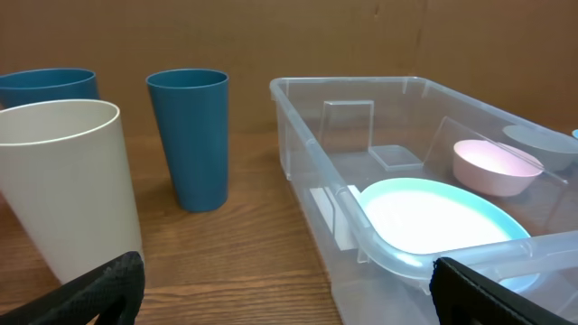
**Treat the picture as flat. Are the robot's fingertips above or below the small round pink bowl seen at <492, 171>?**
below

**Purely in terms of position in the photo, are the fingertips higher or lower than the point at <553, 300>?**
higher

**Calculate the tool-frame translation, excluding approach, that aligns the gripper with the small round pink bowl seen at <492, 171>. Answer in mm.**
254 to the right, then 97 down

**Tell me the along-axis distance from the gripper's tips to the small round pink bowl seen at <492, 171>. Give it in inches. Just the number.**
9.9

